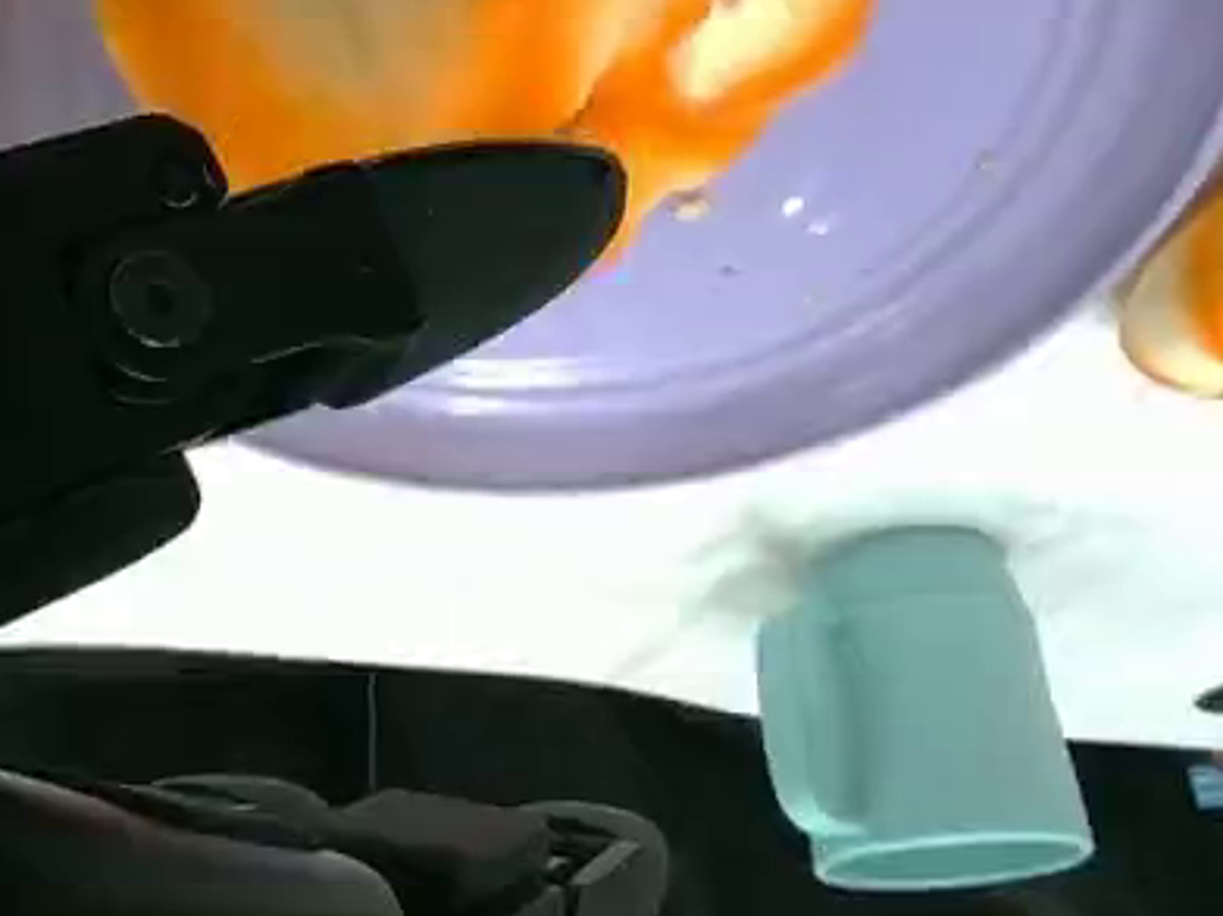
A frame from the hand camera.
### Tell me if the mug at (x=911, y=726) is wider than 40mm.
Yes.

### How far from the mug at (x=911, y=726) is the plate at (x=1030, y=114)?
186mm.

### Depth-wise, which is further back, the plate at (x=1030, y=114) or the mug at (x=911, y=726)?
The mug.

